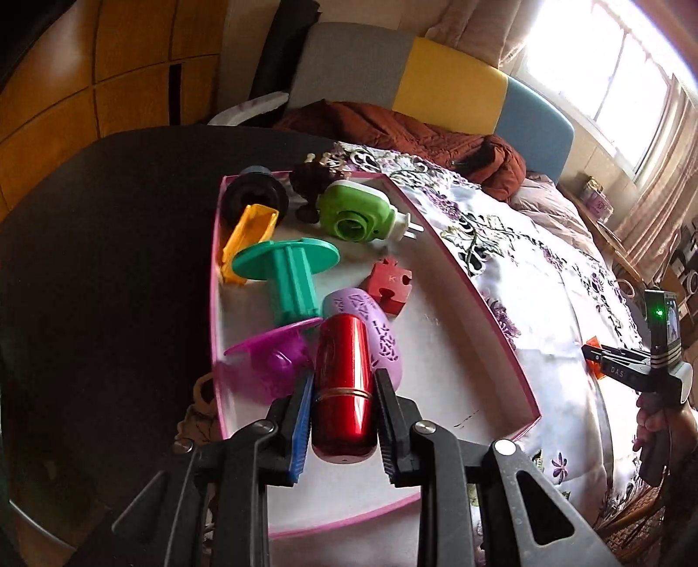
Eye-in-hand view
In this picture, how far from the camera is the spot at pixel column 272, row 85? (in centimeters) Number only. 76.5
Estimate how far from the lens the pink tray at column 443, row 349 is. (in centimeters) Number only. 19.2
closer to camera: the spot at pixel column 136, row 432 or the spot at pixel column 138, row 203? spot at pixel column 136, row 432
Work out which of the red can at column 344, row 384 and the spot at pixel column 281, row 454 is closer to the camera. spot at pixel column 281, row 454
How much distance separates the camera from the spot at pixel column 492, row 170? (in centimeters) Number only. 58.2
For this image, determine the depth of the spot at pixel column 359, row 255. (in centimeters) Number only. 23.5
